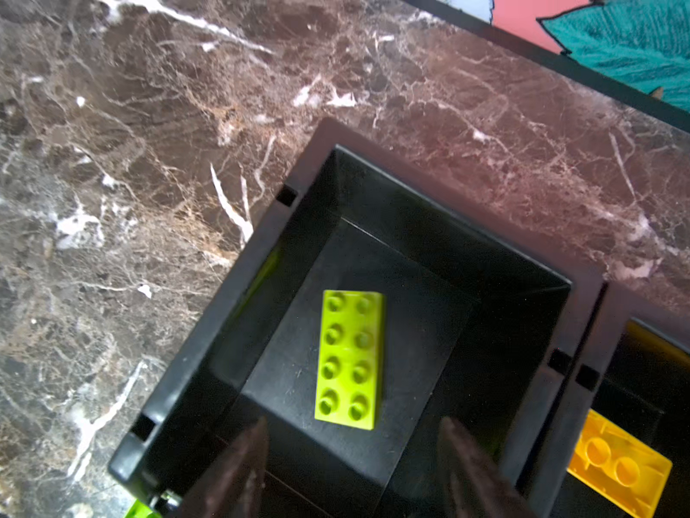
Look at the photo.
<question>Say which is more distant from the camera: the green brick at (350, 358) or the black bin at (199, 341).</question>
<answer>the green brick</answer>
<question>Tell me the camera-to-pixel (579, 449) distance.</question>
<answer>approx. 14.2 centimetres</answer>
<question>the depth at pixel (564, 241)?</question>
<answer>approx. 18.5 centimetres</answer>
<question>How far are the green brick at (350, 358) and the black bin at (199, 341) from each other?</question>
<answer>approx. 6.7 centimetres</answer>
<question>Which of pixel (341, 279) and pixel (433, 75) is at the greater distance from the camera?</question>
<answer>pixel (433, 75)</answer>
